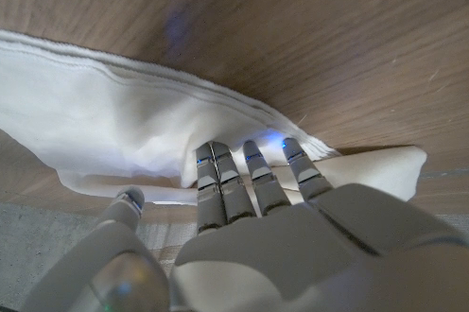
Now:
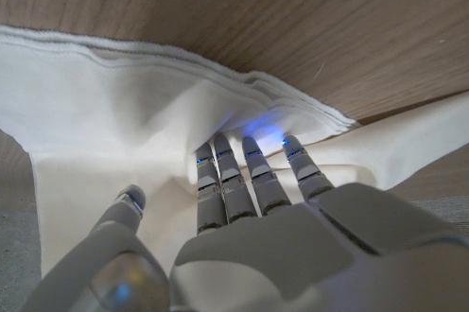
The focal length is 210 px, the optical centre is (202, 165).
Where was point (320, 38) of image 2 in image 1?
[304, 99]
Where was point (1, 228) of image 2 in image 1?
out of view
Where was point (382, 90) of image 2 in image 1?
[350, 136]
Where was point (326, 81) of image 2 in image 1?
[307, 126]
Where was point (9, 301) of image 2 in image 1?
out of view
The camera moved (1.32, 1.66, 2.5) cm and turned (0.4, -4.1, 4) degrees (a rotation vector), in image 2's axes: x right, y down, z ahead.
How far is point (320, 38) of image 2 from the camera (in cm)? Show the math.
In image 1: (304, 99)
Lens distortion: small, but non-square pixels can throw off triangulation
Estimated depth ≈ 11.0 cm
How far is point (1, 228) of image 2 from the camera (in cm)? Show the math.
In image 1: out of view, so can't triangulate
Estimated depth ≈ 65.1 cm
